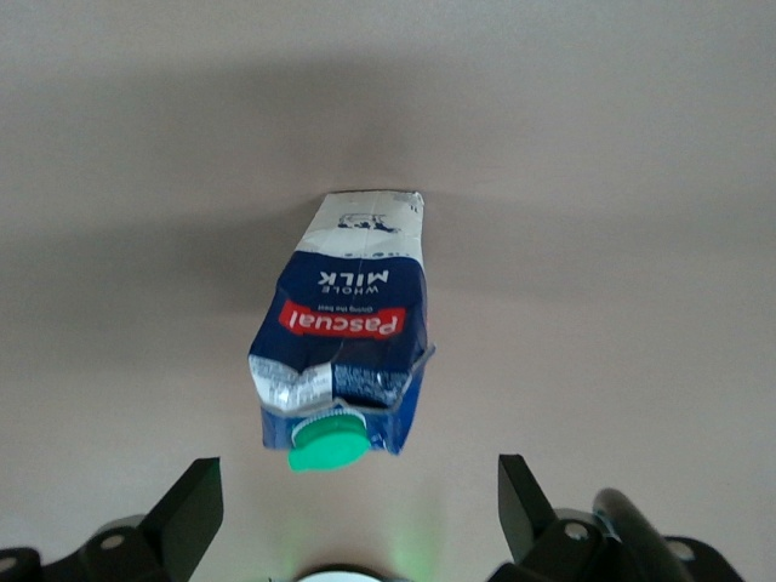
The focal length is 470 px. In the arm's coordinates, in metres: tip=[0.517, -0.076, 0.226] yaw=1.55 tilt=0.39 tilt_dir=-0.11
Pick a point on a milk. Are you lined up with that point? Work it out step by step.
Milk: at (347, 352)
Where the gripper would land: (365, 409)
Gap right in the picture ≈ -0.007 m
Gap up in the picture ≈ 0.020 m
Picture right, in the arm's axes = (cos(yaw), sin(yaw)) = (cos(1.55), sin(1.55)) = (0.021, 1.000)
Picture up, in the arm's axes = (-sin(yaw), cos(yaw)) = (-1.000, 0.021)
Move = gap right × picture right + gap up × picture up = -0.007 × (0.021, 1.000) + 0.020 × (-1.000, 0.021) = (-0.020, -0.007) m
New position = tip + move = (0.517, -0.076) + (-0.020, -0.007) = (0.497, -0.083) m
Length of the move = √((-0.020)² + (-0.007)²) = 0.021 m
Lined up (within 0.02 m)? 0.021 ≥ 0.02, so no
